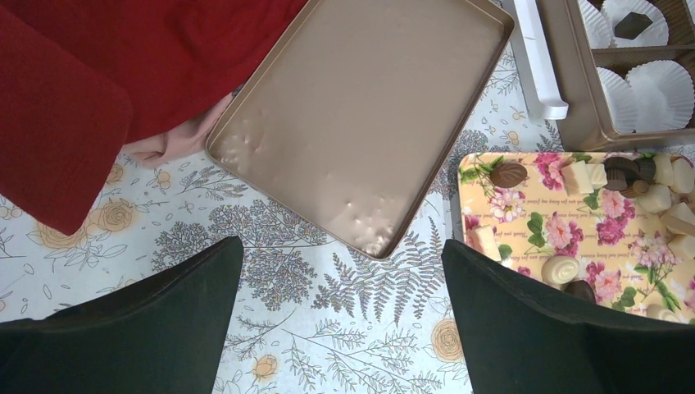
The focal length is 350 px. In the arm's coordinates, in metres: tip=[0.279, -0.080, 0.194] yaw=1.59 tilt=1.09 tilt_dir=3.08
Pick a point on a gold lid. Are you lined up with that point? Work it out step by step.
Gold lid: at (369, 123)
Going straight down, the gripper lands at: (314, 262)
Error right in the image ≈ 0.052 m
Error up in the image ≈ 0.140 m
Image right, in the arm's axes = (cos(yaw), sin(yaw)) = (cos(1.59), sin(1.59)) = (-0.019, 1.000)
Image up, in the arm's axes = (-sin(yaw), cos(yaw)) = (-1.000, -0.019)
Move = error right * image right + error up * image up = 0.052 * (-0.019, 1.000) + 0.140 * (-1.000, -0.019) = (-0.141, 0.049) m
New position = tip + move = (0.279, -0.080) + (-0.141, 0.049) = (0.138, -0.031) m
Length of the move = sqrt((-0.141)^2 + 0.049^2) = 0.149 m
Lined up (within 0.02 m)? 0.149 >= 0.02, so no
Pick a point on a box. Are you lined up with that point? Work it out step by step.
Box: at (578, 82)
Going straight down, the gripper lands at: (314, 262)
Error right in the image ≈ 0.267 m
Error up in the image ≈ 0.185 m
Image right, in the arm's axes = (cos(yaw), sin(yaw)) = (cos(1.59), sin(1.59)) = (-0.019, 1.000)
Image up, in the arm's axes = (-sin(yaw), cos(yaw)) = (-1.000, -0.019)
Move = error right * image right + error up * image up = 0.267 * (-0.019, 1.000) + 0.185 * (-1.000, -0.019) = (-0.190, 0.263) m
New position = tip + move = (0.279, -0.080) + (-0.190, 0.263) = (0.089, 0.183) m
Length of the move = sqrt((-0.190)^2 + 0.263^2) = 0.324 m
Lined up (within 0.02 m)? 0.324 >= 0.02, so no
